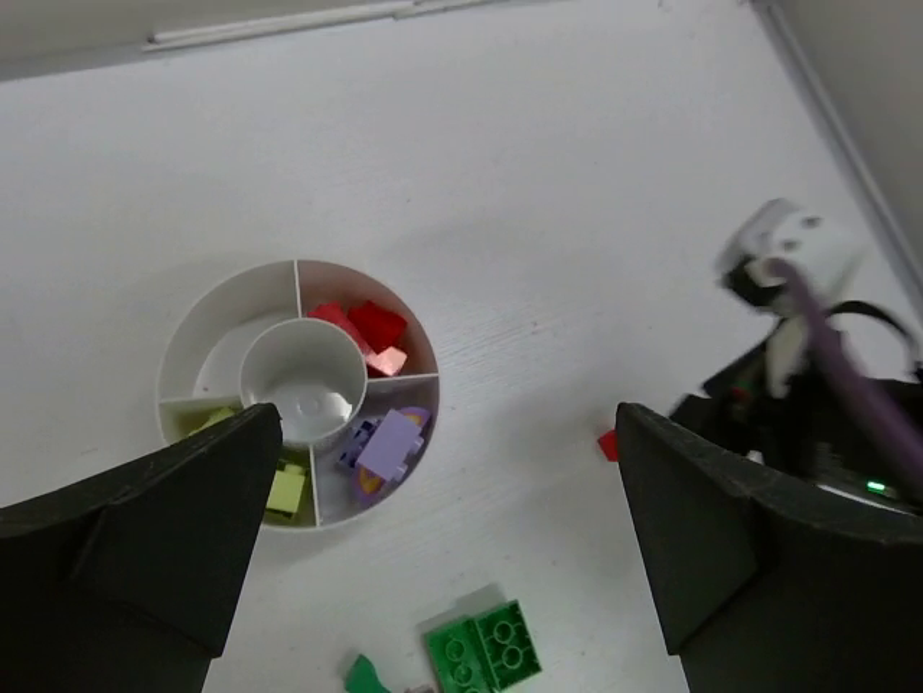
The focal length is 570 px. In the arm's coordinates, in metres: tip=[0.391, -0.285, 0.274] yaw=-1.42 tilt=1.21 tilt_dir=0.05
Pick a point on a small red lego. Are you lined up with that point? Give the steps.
Small red lego: pixel (382, 328)
Spot straight below the gripper: (386, 471)
Offset right in the image ≈ -0.001 m
Offset up in the image ≈ 0.088 m
Image right, in the arm's axes = (cos(yaw), sin(yaw)) = (cos(-1.42), sin(-1.42)) = (0.150, -0.989)
Image up, in the arm's axes = (-sin(yaw), cos(yaw)) = (0.989, 0.150)
Move = offset right · image right + offset up · image up = -0.001 · (0.150, -0.989) + 0.088 · (0.989, 0.150) = (0.087, 0.014) m
New position = tip + move = (0.391, -0.285) + (0.087, 0.014) = (0.478, -0.271) m
Distance to move = √(0.087² + 0.014²) = 0.088 m
Lined up (within 0.02 m)? 0.088 ≥ 0.02, so no
